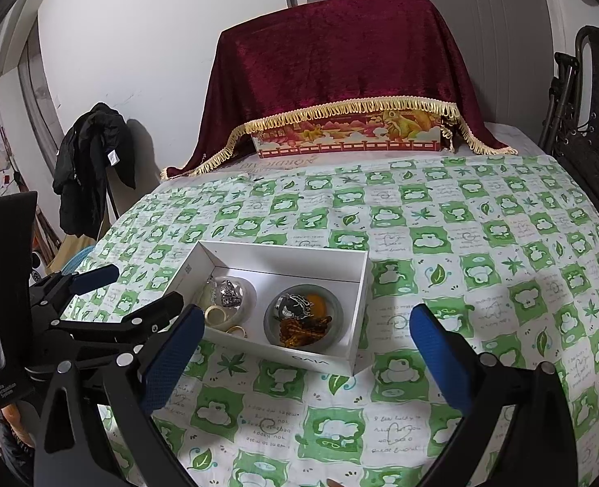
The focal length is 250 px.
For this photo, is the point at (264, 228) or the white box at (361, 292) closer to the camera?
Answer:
white box at (361, 292)
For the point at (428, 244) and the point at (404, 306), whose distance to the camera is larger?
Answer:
point at (428, 244)
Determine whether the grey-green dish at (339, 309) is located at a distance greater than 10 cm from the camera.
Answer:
Yes.
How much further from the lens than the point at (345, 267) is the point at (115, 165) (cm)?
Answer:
61.0
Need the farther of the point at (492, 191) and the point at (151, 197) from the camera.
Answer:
point at (151, 197)
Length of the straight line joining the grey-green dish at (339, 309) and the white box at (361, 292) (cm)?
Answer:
4.0
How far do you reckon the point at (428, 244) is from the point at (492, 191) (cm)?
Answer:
16.5
